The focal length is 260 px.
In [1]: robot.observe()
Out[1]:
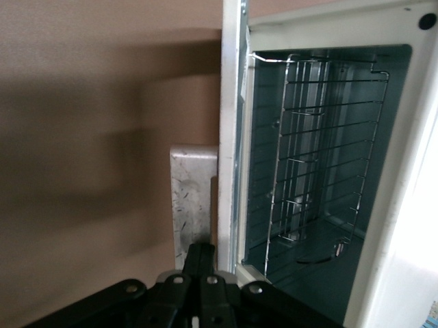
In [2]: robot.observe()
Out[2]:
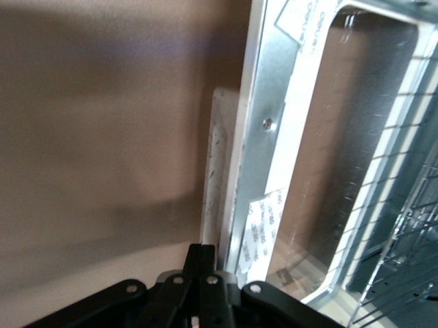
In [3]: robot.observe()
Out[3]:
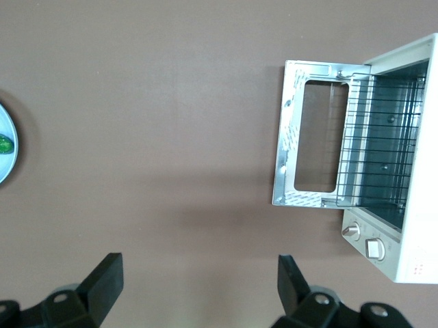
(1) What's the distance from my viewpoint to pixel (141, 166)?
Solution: About 55.9 cm.
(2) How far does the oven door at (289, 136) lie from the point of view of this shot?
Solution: The camera is 54.3 cm from the oven door at (289, 136).
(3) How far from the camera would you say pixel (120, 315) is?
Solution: I'd say 61.2 cm.
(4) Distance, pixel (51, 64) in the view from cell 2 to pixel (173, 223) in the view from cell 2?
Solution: It's about 11.4 cm.
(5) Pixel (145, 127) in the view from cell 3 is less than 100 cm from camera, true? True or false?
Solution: true
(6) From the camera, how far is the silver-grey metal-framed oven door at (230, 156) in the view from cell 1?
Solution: It's roughly 12.8 cm from the lens.
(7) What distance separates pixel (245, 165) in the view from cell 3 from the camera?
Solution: Roughly 57.0 cm.
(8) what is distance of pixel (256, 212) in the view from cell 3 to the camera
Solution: It's roughly 58.8 cm from the lens.
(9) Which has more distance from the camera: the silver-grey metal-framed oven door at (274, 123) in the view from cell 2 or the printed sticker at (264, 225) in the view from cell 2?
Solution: I think the printed sticker.
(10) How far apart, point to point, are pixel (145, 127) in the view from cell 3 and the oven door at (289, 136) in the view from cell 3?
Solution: Just about 29.9 cm.
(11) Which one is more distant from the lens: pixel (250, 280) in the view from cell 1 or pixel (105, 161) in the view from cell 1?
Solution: Pixel (250, 280) in the view from cell 1 is deeper.
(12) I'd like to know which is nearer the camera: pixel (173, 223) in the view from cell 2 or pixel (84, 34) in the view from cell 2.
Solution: That would be pixel (84, 34) in the view from cell 2.
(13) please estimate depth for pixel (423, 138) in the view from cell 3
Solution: 36.1 cm.
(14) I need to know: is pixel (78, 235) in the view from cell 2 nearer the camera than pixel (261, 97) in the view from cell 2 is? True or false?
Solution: false
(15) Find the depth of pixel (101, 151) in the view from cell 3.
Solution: Its depth is about 55.0 cm.
